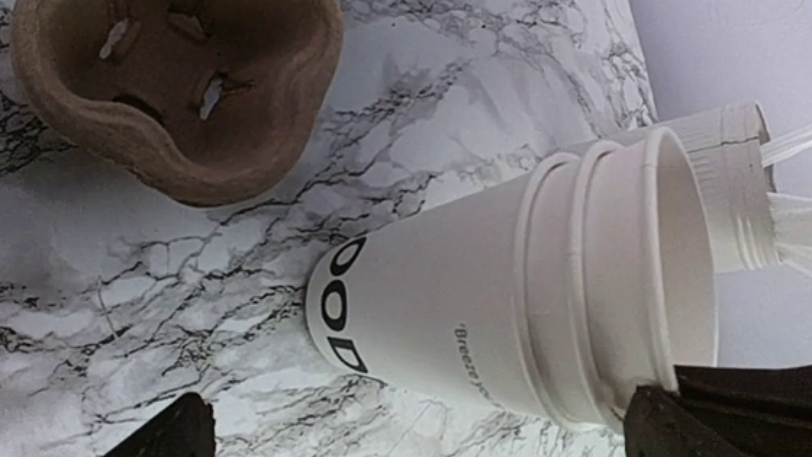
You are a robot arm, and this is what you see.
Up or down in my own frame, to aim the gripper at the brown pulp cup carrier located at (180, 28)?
up
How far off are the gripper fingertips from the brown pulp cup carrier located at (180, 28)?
16.5 centimeters
